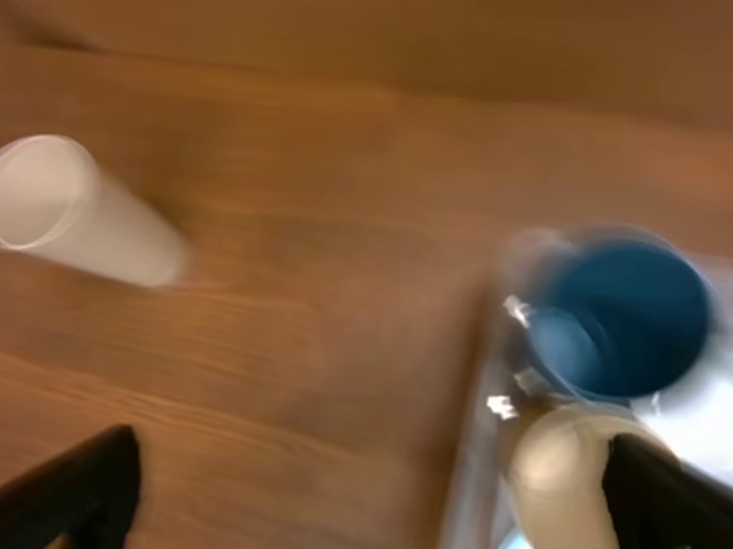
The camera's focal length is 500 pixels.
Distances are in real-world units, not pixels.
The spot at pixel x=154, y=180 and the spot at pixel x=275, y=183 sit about 14 cm from each other.
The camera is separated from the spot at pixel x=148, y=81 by 58 cm.
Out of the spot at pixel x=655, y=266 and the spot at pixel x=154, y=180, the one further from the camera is the spot at pixel x=154, y=180.
